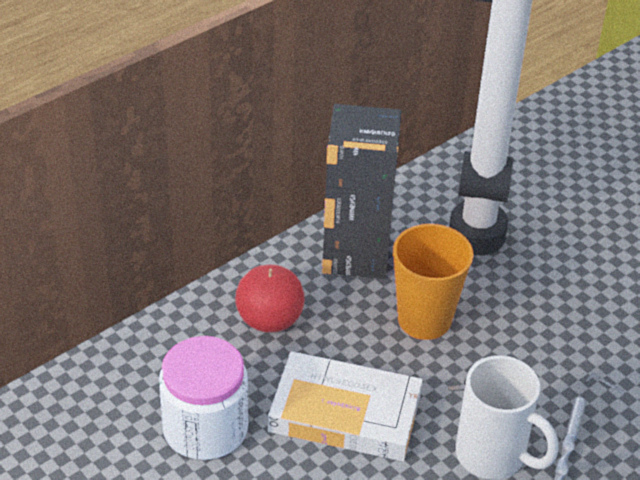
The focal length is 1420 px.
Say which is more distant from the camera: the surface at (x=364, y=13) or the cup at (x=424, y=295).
surface at (x=364, y=13)
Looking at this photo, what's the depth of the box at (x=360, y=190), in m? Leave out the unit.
1.55
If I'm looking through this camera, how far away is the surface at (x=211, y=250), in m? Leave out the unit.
2.07
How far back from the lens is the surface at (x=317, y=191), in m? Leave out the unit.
2.17
